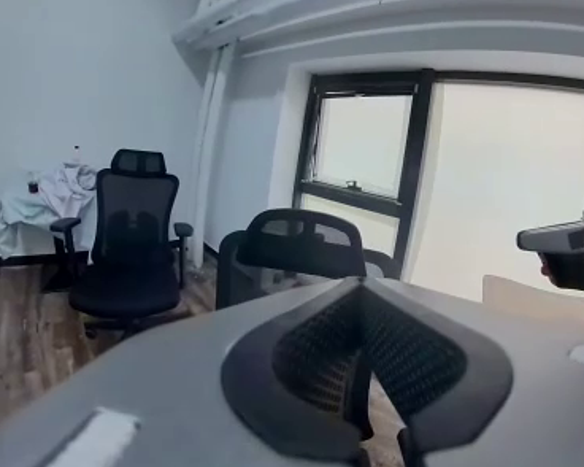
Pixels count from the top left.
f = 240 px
The distance from the camera to pixel [356, 186] is 161.5 centimeters.
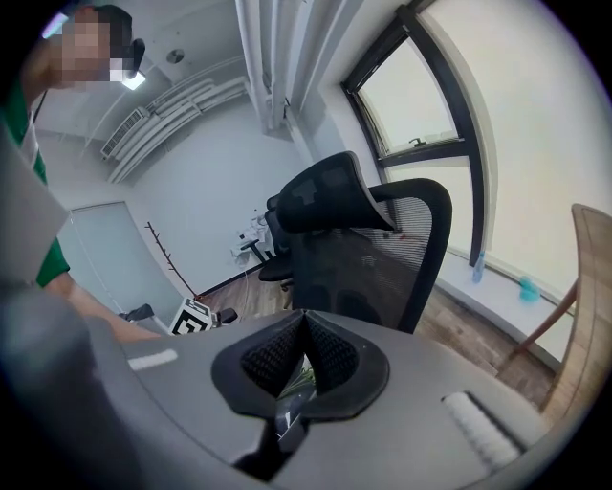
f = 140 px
The distance from the camera to pixel [267, 177] is 203.1 centimeters.
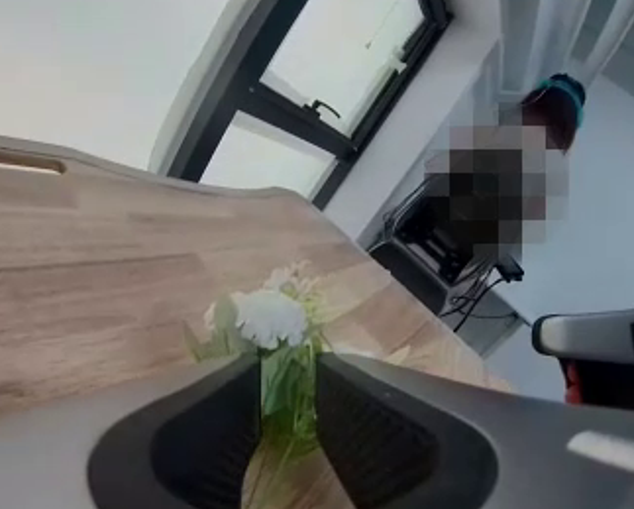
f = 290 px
The distance from the camera to pixel [101, 207] is 28.4 centimeters.
